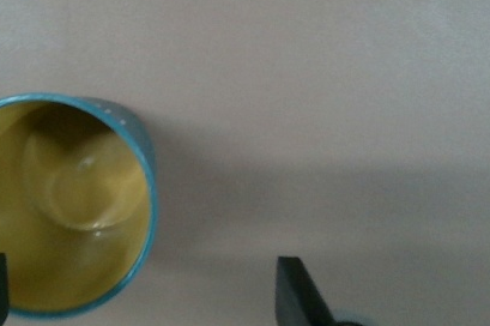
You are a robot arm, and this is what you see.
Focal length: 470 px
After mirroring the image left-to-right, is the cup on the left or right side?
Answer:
right
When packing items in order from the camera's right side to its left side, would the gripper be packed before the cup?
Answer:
yes
